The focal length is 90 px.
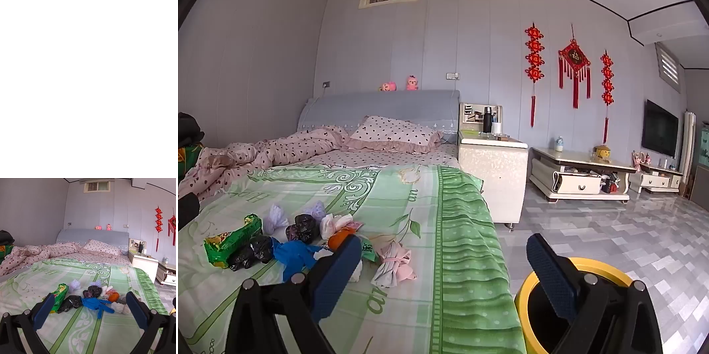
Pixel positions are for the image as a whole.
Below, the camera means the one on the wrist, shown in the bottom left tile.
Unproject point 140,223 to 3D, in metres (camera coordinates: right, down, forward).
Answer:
(1.404, -1.175, 1.882)

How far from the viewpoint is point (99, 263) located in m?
1.182

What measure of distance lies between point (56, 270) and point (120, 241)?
1.709 metres

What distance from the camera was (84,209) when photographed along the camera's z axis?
7.479 ft

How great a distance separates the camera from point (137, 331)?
0.597ft

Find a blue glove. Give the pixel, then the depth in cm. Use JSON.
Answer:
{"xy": [95, 304], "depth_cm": 31.6}

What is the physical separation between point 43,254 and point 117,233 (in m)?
1.747

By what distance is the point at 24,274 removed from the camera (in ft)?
1.830

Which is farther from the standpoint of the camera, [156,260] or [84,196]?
[84,196]

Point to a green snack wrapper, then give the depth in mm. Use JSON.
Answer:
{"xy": [60, 297], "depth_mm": 292}

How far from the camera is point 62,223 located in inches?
101.38

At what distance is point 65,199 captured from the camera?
7.458 feet

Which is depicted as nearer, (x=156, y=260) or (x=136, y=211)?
(x=156, y=260)

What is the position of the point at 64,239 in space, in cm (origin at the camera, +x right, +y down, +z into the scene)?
(-64.5, -74.2, 233.1)

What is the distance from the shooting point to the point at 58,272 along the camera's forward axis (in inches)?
25.72

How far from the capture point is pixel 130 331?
190mm

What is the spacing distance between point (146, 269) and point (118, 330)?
1231mm

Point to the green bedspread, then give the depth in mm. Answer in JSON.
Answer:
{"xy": [75, 321], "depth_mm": 246}

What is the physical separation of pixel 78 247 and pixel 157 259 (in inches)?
86.43
